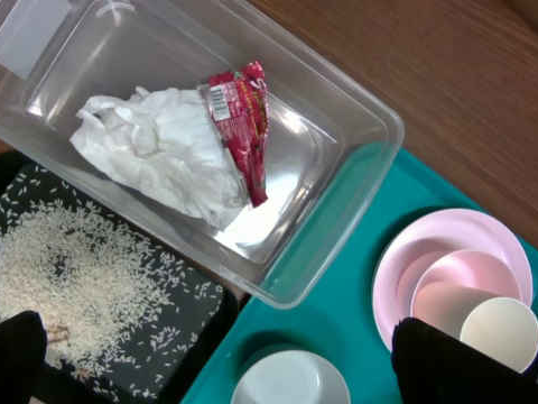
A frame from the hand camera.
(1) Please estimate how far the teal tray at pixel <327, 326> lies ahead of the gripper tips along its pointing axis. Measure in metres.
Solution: 0.231 metres
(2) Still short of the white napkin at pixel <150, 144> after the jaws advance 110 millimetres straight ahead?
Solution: Yes
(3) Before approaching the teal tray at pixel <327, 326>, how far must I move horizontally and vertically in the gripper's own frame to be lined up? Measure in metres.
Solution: 0.118 metres right, 0.226 metres down
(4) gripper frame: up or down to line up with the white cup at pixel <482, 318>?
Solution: Down
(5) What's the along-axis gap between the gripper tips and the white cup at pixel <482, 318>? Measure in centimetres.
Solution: 17.0 centimetres
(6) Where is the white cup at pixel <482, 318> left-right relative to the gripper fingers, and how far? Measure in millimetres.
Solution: 230 millimetres right
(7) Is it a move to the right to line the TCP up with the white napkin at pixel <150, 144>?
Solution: No
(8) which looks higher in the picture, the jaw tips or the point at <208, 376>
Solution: The jaw tips
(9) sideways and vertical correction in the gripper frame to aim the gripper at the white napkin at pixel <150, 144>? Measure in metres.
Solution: 0.066 metres left, 0.028 metres down
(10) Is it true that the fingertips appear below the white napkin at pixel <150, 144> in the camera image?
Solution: Yes
